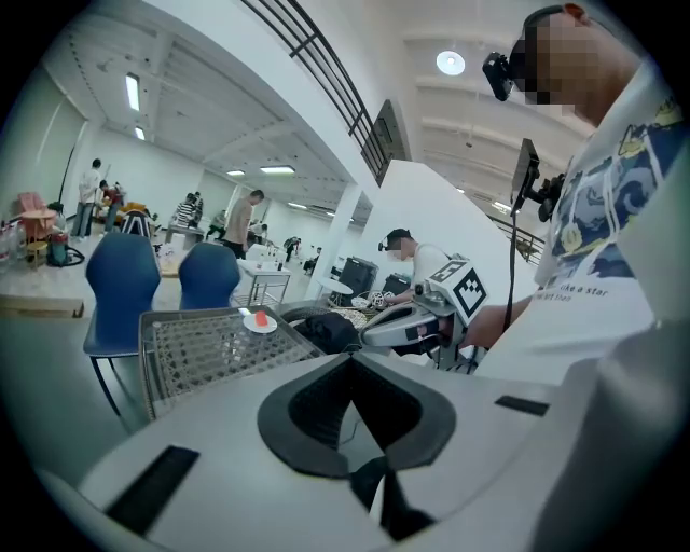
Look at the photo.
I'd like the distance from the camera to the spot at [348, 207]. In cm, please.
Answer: About 283.9 cm.
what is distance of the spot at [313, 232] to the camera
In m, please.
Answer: Roughly 5.391 m from the viewpoint.
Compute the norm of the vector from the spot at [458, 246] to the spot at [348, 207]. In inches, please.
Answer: Just about 90.6 in.
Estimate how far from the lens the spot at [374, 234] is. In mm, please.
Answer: The spot at [374, 234] sits about 3480 mm away.
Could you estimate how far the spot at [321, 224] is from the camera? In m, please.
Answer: 5.305 m or so.
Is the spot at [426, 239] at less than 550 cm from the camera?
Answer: Yes
